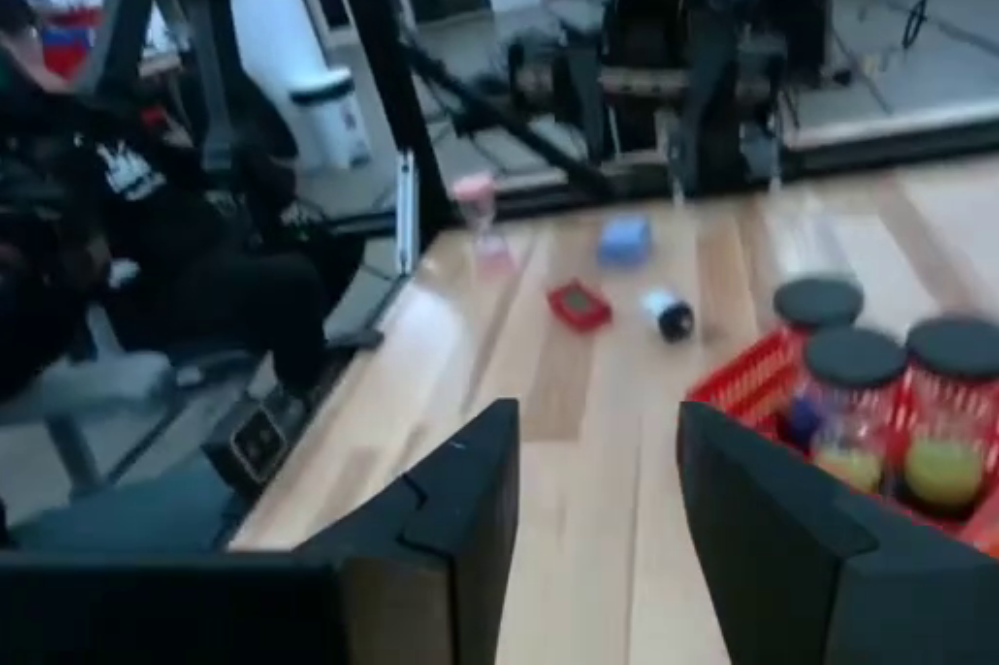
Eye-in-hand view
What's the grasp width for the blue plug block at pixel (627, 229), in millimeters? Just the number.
51
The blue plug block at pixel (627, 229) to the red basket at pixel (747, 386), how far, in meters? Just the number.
0.285
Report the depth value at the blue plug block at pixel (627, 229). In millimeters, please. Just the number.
641
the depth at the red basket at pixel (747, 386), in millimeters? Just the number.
392
